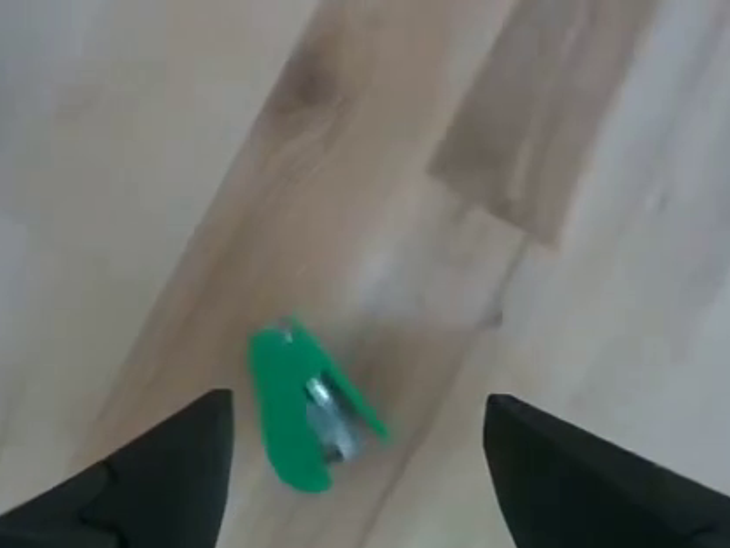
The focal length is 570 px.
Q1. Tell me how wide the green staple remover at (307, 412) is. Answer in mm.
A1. I'd say 25 mm.

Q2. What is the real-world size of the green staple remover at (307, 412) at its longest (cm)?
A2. Around 3.7 cm long.

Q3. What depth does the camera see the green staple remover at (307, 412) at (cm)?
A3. That's 13.9 cm.

